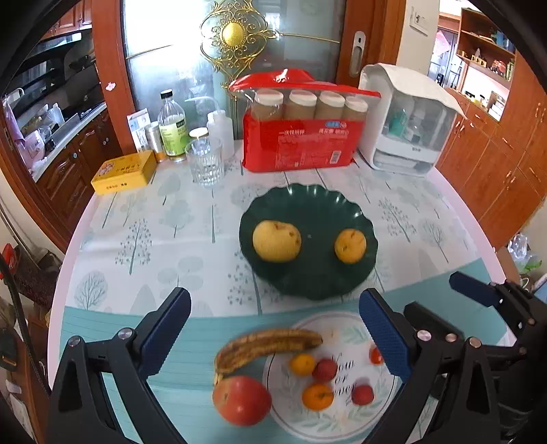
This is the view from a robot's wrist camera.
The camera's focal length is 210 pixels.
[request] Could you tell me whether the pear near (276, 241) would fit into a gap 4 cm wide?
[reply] Nope
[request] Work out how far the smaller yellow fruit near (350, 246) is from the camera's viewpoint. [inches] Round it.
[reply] Roughly 12 in
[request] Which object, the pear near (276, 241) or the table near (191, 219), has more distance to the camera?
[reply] The table
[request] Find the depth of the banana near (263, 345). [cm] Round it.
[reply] Roughly 23 cm
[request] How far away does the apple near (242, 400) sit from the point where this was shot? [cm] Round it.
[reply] Roughly 17 cm
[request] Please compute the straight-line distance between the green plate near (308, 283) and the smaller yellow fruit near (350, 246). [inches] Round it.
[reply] Roughly 3 in
